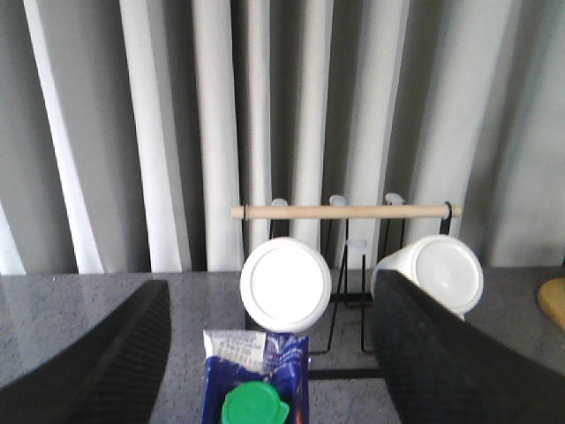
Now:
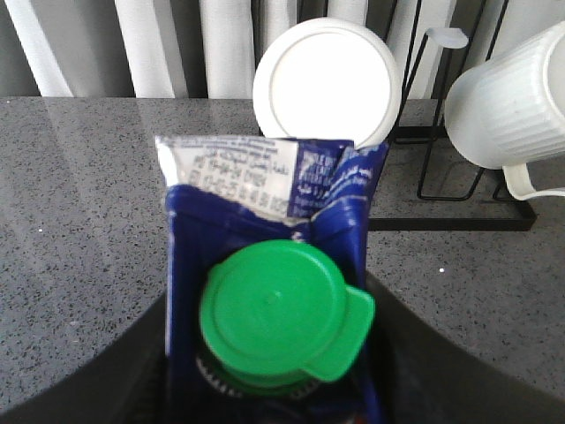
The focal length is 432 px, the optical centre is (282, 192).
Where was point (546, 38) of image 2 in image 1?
[413, 249]
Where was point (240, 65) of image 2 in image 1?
[232, 248]
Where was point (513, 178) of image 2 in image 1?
hidden
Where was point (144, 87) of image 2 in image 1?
[159, 264]
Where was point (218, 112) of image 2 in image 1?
[215, 283]
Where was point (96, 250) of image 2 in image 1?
hidden
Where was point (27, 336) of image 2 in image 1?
out of view
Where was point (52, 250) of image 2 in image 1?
hidden
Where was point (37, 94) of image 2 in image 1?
[76, 271]
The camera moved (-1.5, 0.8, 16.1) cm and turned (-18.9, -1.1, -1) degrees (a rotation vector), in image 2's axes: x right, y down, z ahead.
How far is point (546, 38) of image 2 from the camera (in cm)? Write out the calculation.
In image 1: (413, 249)
Lens distortion: small
Without the rotation = (413, 249) rotated by (18.9, 1.1, 1) degrees = (424, 107)
Disparity in x = 424 − 546 = -122 px
Pixels from centre = 424 − 282 = 142 px
Depth = (focal length × move right − pixels from centre × move ahead) / disparity = (432 × (-1.5) − 142 × 16.1) / (-122) = (-648 − 2286.2) / (-122) = -2934.2 / (-122) = 24.1 cm
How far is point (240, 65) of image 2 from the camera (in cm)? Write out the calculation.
In image 1: (232, 248)
Lens distortion: small
Without the rotation = (232, 248) rotated by (18.9, 1.1, 1) degrees = (240, 103)
Disparity in y = 103 − 65 = 38 px
Pixels from centre = 103 − 192 = -89 px
Depth = (focal length × move down − pixels from centre × move ahead) / disparity = (432 × 0.8 − (-89) × 16.1) / 38 = (345.6 − (-1432.9)) / 38 = 1778.5 / 38 = 46.8 cm
